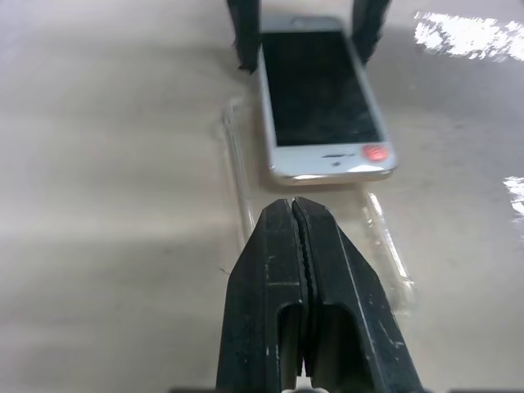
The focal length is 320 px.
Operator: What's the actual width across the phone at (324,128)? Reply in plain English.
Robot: The physical width of the phone at (324,128) comes out to 5.5 centimetres.
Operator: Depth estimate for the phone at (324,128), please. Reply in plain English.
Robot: In this image, the depth of the phone at (324,128) is roughly 14.5 centimetres.
